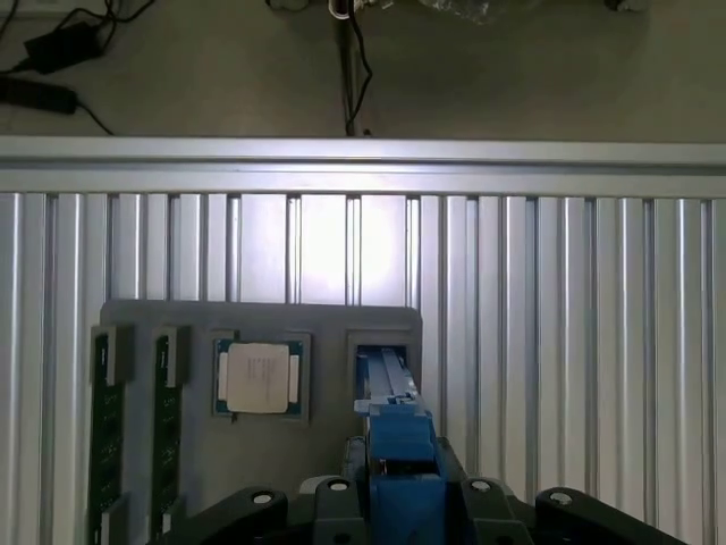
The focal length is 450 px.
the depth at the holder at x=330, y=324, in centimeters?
28.4
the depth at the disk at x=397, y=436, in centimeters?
11.3
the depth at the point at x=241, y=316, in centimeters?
28.2
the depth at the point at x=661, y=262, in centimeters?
30.3
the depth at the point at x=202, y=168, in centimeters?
29.7
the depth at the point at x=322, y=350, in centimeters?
28.3
